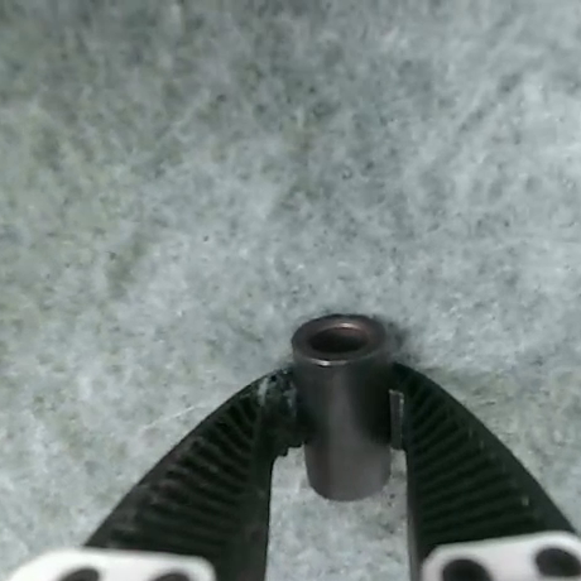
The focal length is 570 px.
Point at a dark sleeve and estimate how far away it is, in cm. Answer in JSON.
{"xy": [341, 417], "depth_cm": 10.7}
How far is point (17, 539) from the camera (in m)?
0.133
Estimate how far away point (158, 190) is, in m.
0.100
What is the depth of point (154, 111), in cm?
9.4
